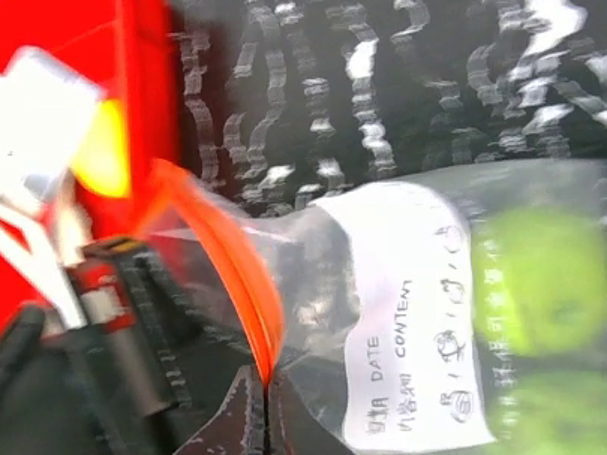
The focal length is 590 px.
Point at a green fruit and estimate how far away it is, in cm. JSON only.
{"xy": [543, 261], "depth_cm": 34.7}
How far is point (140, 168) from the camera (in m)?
0.43
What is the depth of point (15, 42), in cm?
55.3
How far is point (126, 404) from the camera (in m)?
0.17
